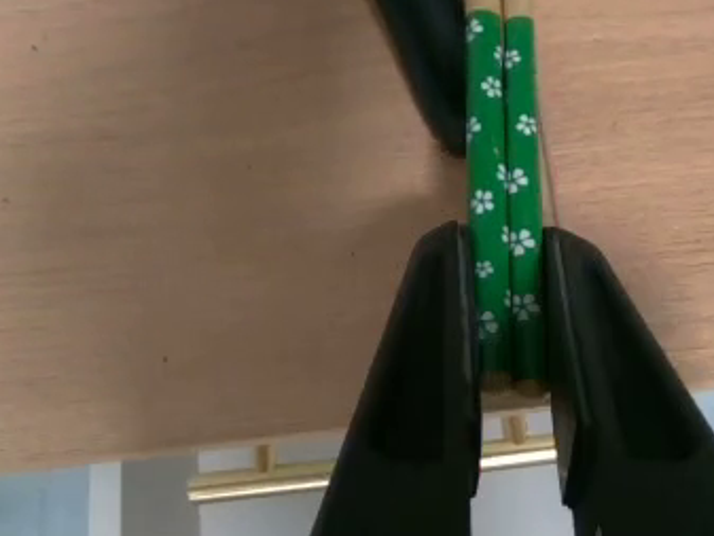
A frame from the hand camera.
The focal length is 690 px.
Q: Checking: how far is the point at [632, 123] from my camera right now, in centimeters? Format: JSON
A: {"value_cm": 15.0}
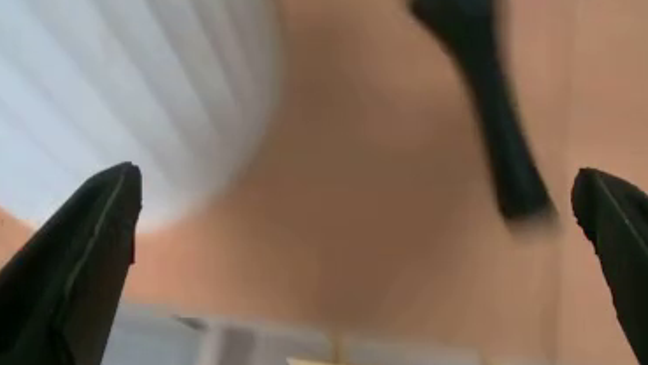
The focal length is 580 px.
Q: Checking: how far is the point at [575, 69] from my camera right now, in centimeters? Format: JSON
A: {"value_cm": 28.2}
